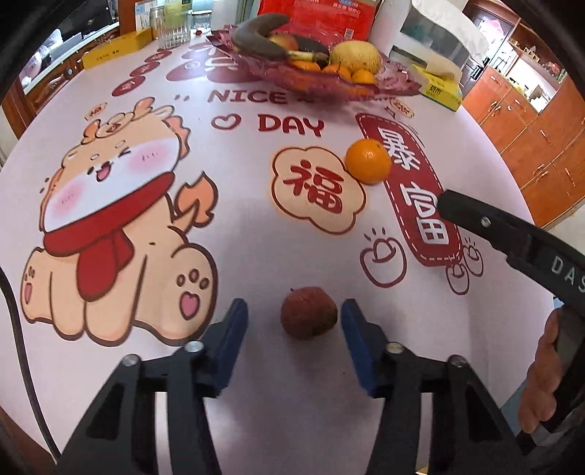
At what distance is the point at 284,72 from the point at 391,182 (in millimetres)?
143

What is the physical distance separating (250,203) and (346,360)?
126mm

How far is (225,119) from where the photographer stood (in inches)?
7.52

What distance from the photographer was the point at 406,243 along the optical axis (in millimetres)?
173

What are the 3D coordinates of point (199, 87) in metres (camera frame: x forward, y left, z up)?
(0.212, 0.115, 0.201)

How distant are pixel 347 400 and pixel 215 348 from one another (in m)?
0.098

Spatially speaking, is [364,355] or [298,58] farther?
[298,58]

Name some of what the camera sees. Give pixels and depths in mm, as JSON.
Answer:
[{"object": "fruit bowl", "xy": [328, 85], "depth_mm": 155}, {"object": "lychee", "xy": [307, 311], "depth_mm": 112}]

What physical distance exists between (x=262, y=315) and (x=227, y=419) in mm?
71

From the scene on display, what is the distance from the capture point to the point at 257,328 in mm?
126

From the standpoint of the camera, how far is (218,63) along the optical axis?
0.249 m

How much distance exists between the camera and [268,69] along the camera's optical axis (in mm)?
153

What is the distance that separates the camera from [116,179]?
0.144 metres

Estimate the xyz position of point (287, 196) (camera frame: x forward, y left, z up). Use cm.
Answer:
(16.7, 0.3, 3.8)

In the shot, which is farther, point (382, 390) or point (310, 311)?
point (310, 311)

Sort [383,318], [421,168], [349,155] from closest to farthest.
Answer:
[383,318] < [349,155] < [421,168]

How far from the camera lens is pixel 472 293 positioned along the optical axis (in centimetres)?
17.0

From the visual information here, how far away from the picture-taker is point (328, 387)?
11.9cm
